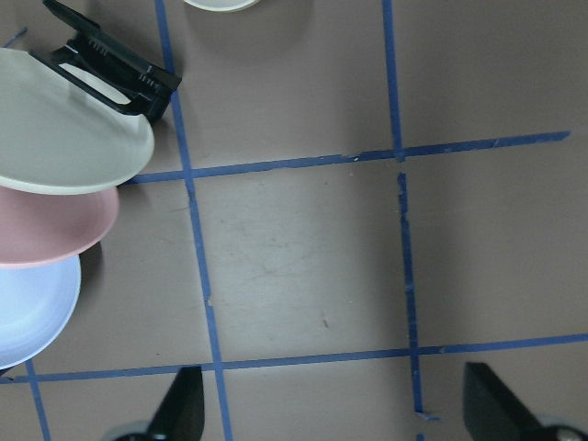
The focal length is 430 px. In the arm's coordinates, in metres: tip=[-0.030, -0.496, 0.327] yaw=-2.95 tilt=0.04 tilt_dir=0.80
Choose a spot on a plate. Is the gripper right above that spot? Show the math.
Plate: pixel (66, 144)
Going straight down, the gripper lands at: (317, 232)
Error right in the image ≈ -0.234 m
Error up in the image ≈ 0.103 m
Image right, in the arm's axes = (cos(yaw), sin(yaw)) = (cos(-2.95), sin(-2.95)) = (-0.982, -0.190)
Image up, in the arm's axes = (-sin(yaw), cos(yaw)) = (0.190, -0.982)
Move = error right × image right + error up × image up = -0.234 × (-0.982, -0.190) + 0.103 × (0.190, -0.982) = (0.249, -0.057) m
Target = tip + move = (-0.030, -0.496) + (0.249, -0.057) = (0.219, -0.553) m
Length of the move = √(0.249² + (-0.057)²) = 0.255 m
Lined up (within 0.02 m)? 0.255 ≥ 0.02, so no
